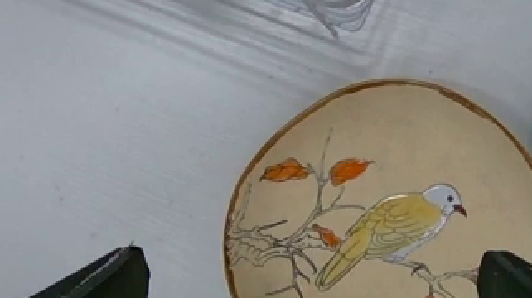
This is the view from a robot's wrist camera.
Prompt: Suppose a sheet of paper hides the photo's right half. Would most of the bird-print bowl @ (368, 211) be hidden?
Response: yes

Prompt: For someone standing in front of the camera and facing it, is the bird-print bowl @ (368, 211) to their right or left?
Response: left

